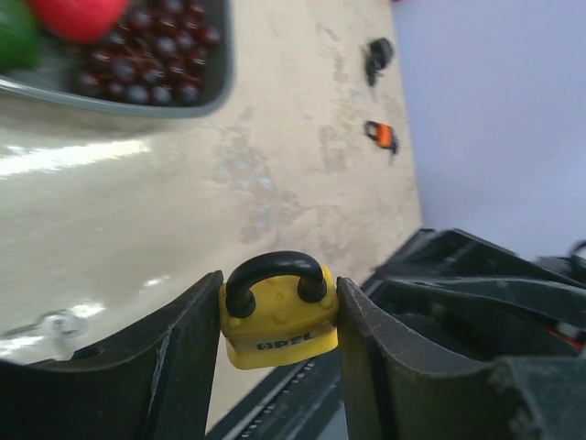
the camera and pixel (439, 128) more than 60 centimeters apart?
Yes.
what is distance of pixel (166, 24) to the camera
Around 30.3 centimeters.
the depth at pixel (134, 169)?
Around 33.7 centimeters.
Along the viewing direction, how far away is pixel (87, 265)?
Around 30.3 centimeters.
Find the distance between pixel (567, 402) and the camera.
Around 3.1 centimeters.
Along the viewing direction, how far away is pixel (114, 221)?
Around 32.2 centimeters.
Distance between pixel (31, 225) and pixel (439, 128) please
Around 84.9 centimeters.
From where this photo was taken, how far away is pixel (31, 225)?
Around 27.2 centimeters.
